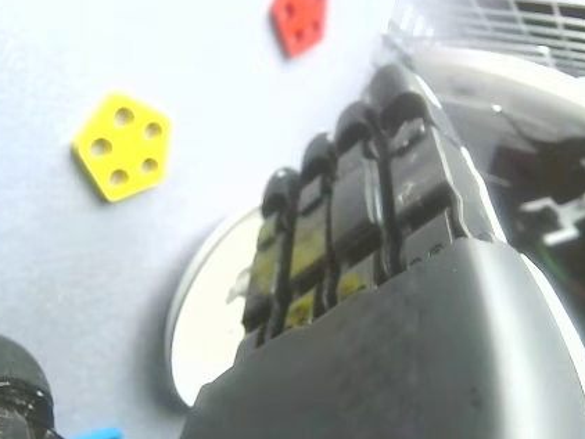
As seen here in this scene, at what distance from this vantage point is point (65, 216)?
0.745 feet

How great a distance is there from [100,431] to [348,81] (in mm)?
328

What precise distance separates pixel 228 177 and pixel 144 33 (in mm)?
106

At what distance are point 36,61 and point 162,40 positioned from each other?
0.225 feet

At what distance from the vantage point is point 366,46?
0.41m

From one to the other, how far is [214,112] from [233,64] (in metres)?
0.03

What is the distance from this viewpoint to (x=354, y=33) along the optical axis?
385mm

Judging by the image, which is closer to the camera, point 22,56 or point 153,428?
point 22,56

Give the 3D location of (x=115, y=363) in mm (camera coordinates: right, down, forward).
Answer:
(-112, 92, 281)

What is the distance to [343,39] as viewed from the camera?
0.37m

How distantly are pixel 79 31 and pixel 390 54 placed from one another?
0.994ft

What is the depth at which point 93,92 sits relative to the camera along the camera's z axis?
0.730 feet

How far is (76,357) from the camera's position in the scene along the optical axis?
0.839ft

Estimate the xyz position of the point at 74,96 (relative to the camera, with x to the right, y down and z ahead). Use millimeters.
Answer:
(-103, -58, 215)

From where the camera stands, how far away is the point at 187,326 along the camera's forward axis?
0.997 feet

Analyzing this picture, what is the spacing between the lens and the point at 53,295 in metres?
0.23

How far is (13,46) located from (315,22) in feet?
0.68

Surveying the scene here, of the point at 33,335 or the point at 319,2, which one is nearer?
the point at 33,335

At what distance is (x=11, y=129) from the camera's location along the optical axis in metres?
0.20

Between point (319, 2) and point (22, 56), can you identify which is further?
point (319, 2)

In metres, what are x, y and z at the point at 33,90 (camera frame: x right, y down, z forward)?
(-0.113, -0.056, 0.200)
